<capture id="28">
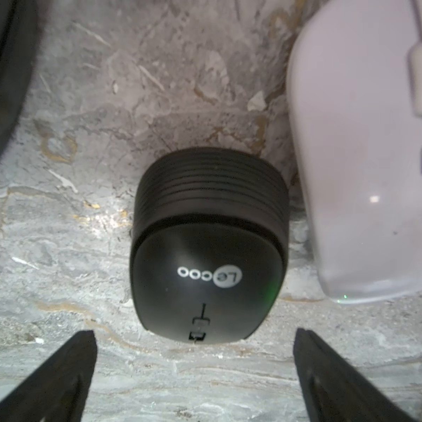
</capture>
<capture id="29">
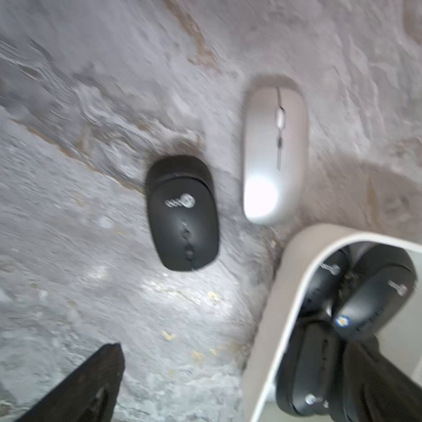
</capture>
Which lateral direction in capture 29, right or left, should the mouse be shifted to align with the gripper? left
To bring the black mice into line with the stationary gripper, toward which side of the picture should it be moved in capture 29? right
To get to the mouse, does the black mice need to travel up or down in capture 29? up
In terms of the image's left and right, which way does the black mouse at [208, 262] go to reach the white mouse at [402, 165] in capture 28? right
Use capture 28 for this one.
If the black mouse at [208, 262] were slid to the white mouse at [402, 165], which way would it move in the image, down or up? up
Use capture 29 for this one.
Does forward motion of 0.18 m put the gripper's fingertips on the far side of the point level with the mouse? yes
